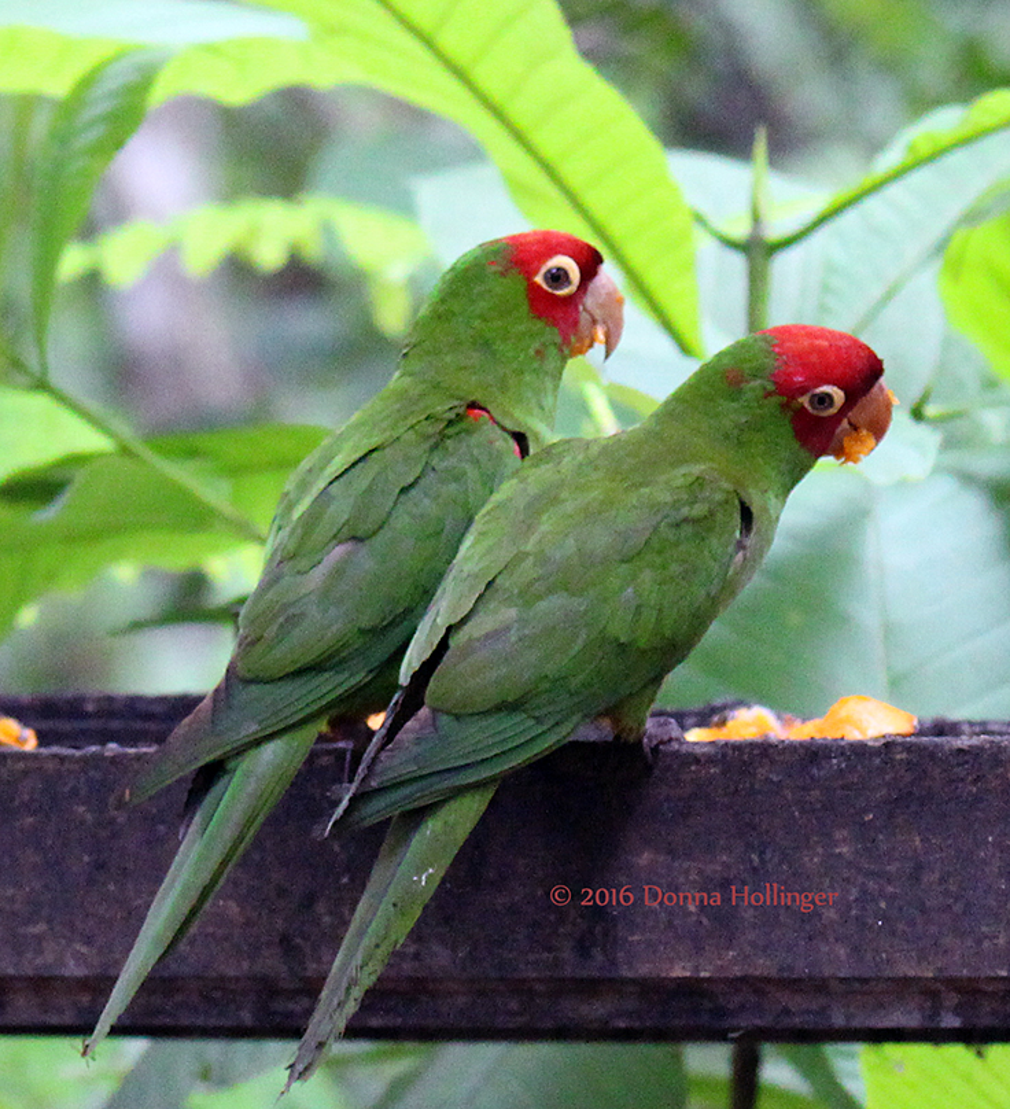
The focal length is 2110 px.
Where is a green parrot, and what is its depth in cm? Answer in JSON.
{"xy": [372, 546], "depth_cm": 69.0}
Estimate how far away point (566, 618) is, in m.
0.653
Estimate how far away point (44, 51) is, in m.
0.896
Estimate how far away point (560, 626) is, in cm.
65.1
